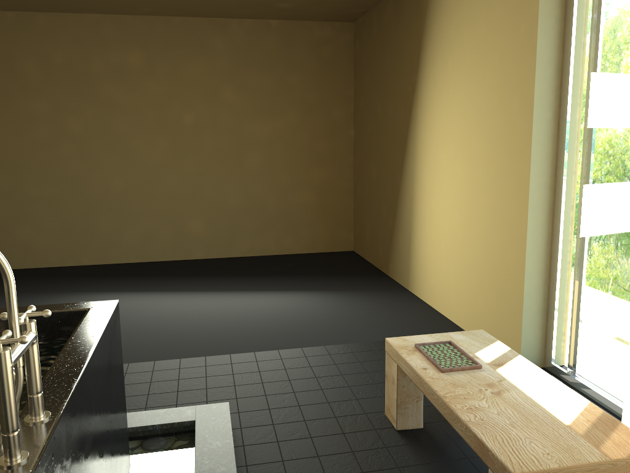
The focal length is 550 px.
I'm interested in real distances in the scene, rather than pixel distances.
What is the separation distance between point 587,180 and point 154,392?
101 inches

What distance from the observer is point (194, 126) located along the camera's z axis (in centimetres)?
605

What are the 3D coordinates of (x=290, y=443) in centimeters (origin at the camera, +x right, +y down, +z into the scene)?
(-11, 97, 246)

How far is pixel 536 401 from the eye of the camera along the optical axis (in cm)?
199

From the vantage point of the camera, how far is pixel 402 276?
16.6ft

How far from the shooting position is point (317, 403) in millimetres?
2834

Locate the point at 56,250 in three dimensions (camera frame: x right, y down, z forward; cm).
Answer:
(-282, 25, 596)

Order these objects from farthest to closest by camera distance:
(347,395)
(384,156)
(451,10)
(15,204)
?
(15,204), (384,156), (451,10), (347,395)

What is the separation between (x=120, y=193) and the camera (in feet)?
19.7

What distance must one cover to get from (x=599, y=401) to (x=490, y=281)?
0.95 meters

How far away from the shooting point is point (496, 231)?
3.40 metres

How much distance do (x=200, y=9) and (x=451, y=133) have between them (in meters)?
3.07

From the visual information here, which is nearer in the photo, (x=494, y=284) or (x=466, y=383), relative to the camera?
(x=466, y=383)

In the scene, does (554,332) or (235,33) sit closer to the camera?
(554,332)

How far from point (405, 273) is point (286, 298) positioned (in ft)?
3.68

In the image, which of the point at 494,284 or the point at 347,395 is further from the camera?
the point at 494,284

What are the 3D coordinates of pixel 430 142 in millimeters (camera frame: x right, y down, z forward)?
(913, -677, 4318)

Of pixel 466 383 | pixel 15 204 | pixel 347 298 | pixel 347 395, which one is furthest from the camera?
pixel 15 204

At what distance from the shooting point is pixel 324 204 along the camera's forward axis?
21.3 ft

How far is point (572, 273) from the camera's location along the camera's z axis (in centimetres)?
298

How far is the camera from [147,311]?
4398mm

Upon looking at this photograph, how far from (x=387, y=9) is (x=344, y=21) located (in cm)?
113

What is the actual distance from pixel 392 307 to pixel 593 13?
99.5 inches
